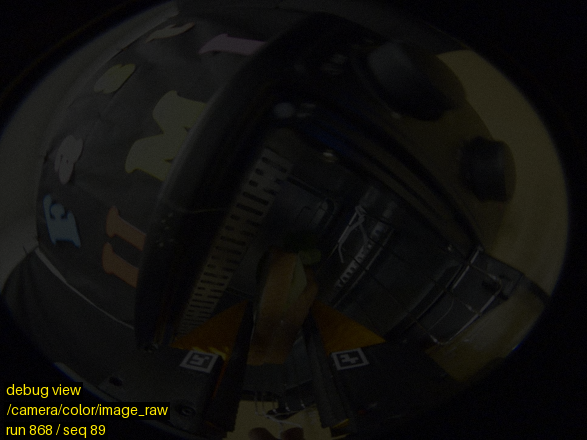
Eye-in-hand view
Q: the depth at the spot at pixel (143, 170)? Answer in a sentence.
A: Along the camera's viewing axis, the spot at pixel (143, 170) is 508 millimeters out.
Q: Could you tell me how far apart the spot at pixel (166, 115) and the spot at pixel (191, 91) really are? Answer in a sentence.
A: Measured in 3D, the distance from the spot at pixel (166, 115) to the spot at pixel (191, 91) is 128 millimeters.
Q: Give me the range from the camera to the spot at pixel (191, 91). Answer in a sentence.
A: Looking through the camera, the spot at pixel (191, 91) is about 466 millimeters away.
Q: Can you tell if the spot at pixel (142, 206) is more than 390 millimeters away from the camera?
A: yes
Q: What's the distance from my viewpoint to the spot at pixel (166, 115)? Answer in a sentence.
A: The scene depth at the spot at pixel (166, 115) is 480 millimeters.
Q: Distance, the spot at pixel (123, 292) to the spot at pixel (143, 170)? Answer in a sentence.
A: A string stretched from the spot at pixel (123, 292) to the spot at pixel (143, 170) would measure 570 millimeters.
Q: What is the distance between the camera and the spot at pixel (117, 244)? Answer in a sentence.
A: The camera is separated from the spot at pixel (117, 244) by 529 millimeters.
